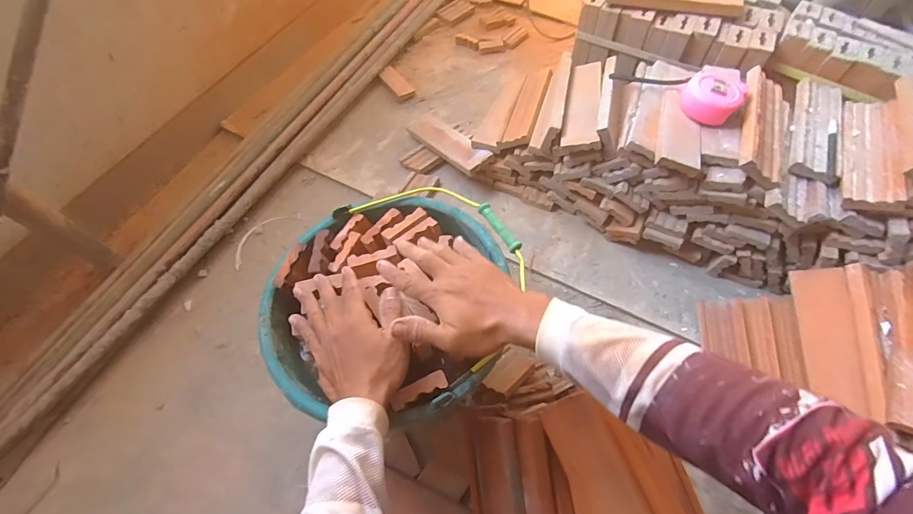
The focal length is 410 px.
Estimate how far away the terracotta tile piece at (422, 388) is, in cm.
43.6
